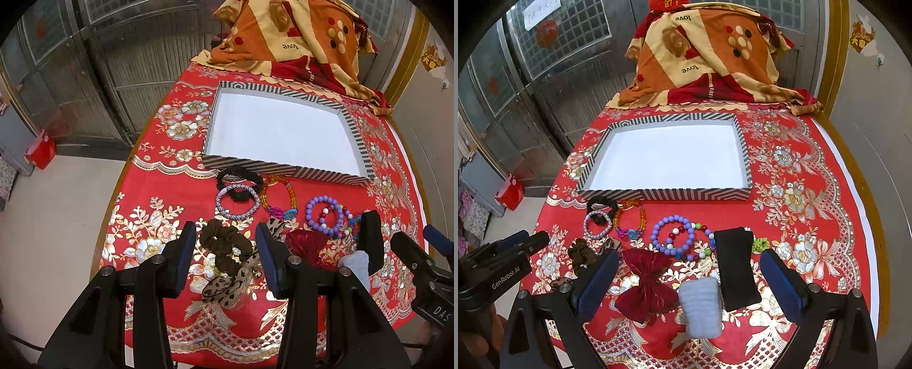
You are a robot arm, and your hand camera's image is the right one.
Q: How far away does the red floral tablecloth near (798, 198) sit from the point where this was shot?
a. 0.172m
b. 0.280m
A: b. 0.280m
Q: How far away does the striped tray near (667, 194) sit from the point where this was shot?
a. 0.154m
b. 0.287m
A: b. 0.287m
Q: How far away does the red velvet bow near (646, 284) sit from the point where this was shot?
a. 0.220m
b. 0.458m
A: a. 0.220m
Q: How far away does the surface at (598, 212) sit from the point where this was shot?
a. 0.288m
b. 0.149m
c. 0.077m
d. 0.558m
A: a. 0.288m
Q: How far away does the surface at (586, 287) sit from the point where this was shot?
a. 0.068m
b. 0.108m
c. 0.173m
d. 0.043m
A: a. 0.068m
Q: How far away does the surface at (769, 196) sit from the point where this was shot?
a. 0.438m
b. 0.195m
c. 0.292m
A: c. 0.292m
